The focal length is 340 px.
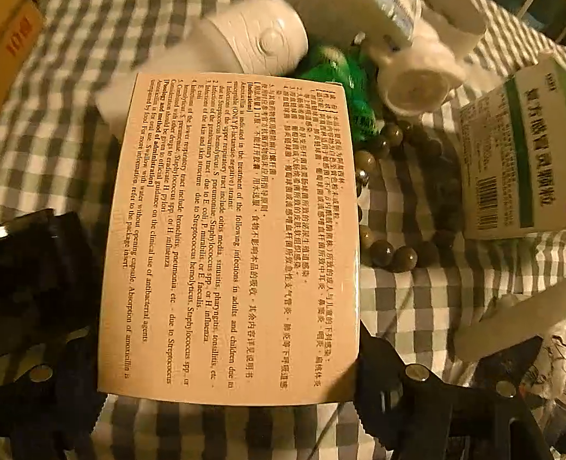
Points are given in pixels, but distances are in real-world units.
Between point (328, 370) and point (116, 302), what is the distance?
0.061 m

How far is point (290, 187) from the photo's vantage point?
9.6cm

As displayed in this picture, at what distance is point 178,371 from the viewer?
8.0 cm

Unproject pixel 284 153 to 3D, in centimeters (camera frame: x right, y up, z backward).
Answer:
(0.1, 2.3, -9.8)

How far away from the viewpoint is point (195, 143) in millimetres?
95

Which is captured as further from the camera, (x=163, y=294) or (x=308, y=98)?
(x=308, y=98)

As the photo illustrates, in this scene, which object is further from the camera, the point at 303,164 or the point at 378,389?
the point at 303,164

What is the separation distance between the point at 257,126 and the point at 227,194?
0.078 ft

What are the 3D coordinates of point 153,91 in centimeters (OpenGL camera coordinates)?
(-4.1, 4.6, -9.7)

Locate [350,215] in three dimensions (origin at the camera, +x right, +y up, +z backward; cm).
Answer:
(2.0, 0.4, -9.7)

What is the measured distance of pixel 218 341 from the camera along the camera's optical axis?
8.4 cm

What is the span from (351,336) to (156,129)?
0.084m

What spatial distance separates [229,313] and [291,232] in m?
0.028

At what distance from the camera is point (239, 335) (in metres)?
0.085

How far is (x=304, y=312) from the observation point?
3.49 inches

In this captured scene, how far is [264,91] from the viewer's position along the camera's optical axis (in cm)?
10.2

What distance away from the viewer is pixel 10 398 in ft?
0.172

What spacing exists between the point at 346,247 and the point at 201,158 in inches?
1.94

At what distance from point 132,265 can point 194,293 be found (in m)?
0.019

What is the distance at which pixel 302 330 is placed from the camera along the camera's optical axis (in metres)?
0.088
